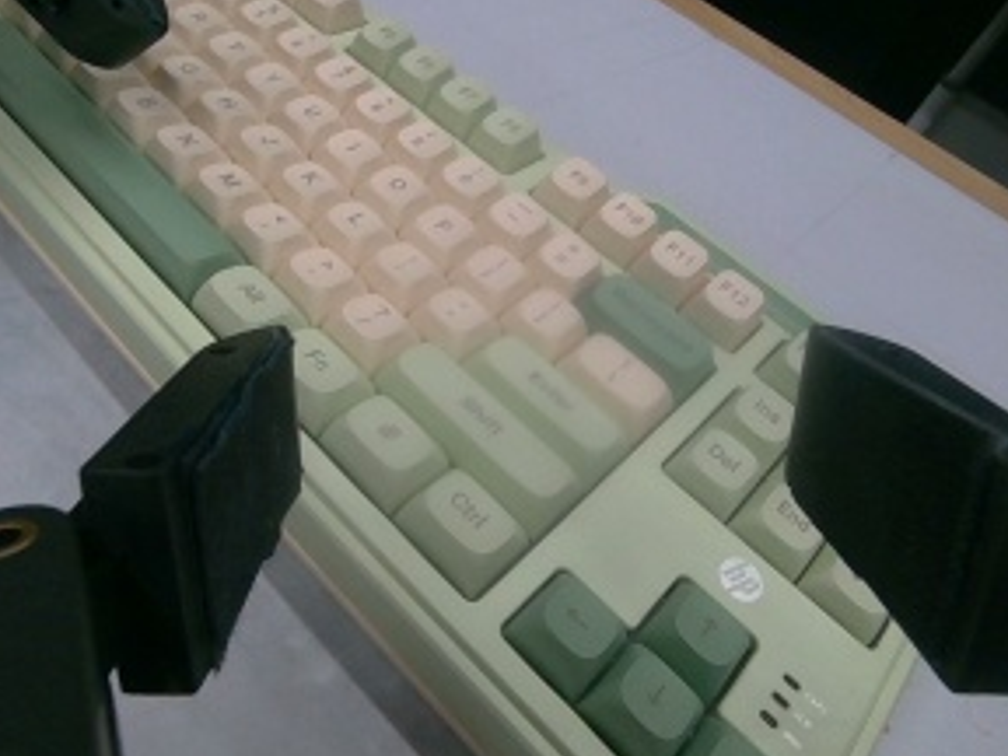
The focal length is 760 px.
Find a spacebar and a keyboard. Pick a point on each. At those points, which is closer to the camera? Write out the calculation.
Spacebar: at (173, 239), depth ~ 17.8 cm
Keyboard: at (288, 176), depth ~ 20.2 cm
Compare the depths: 17.8 < 20.2
Closer to the camera: spacebar
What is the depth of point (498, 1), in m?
0.387
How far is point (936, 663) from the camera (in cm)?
7.6
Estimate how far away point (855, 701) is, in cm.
15.3
